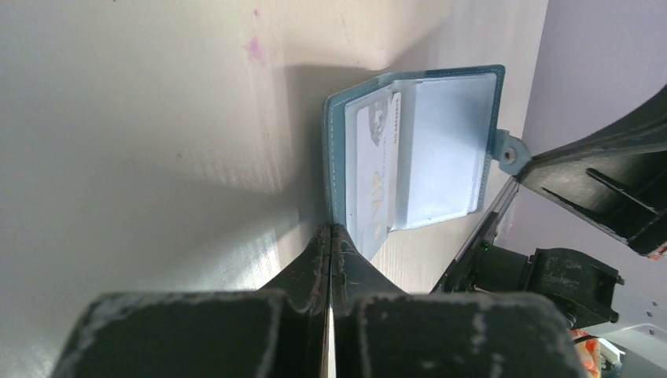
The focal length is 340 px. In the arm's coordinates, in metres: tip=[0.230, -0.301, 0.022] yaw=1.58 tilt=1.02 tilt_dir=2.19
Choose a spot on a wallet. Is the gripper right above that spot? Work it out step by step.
Wallet: at (413, 139)
Where the gripper would land: (303, 220)
Offset right in the image ≈ 0.068 m
Offset up in the image ≈ 0.028 m
Image right, in the arm's axes = (cos(yaw), sin(yaw)) = (cos(1.58), sin(1.58)) = (-0.009, 1.000)
Image up, in the arm's axes = (-sin(yaw), cos(yaw)) = (-1.000, -0.009)
Move = offset right * image right + offset up * image up = 0.068 * (-0.009, 1.000) + 0.028 * (-1.000, -0.009) = (-0.029, 0.068) m
Goal = tip + move = (0.230, -0.301) + (-0.029, 0.068) = (0.201, -0.233) m
Distance to move = sqrt((-0.029)^2 + 0.068^2) = 0.074 m
Lined up (within 0.02 m)? 0.074 >= 0.02, so no
